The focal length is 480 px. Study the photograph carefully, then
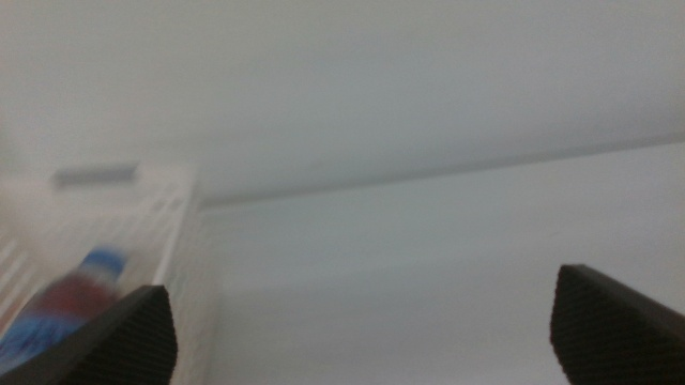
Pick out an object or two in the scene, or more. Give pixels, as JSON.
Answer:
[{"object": "clear water bottle", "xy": [67, 305]}]

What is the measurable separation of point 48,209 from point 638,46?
658 mm

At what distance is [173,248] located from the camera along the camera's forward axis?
12.93 inches

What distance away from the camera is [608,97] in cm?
62.1

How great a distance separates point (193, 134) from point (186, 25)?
0.443 ft

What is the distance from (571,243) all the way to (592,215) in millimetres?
54

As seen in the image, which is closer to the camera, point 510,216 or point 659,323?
point 659,323

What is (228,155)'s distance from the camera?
24.42 inches

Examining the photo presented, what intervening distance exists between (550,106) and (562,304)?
566mm

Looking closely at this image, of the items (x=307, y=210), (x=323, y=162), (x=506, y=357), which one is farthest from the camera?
(x=323, y=162)

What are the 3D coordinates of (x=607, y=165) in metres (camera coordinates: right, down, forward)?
(0.319, -0.037, 0.599)

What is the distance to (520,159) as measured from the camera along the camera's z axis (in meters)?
0.662

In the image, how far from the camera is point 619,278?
1.484 ft

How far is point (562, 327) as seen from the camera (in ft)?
0.375

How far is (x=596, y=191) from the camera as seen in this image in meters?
0.558

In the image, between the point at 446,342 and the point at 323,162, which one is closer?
the point at 446,342

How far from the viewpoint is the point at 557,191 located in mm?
565

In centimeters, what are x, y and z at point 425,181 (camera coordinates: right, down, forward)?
(9.8, -1.8, 60.8)
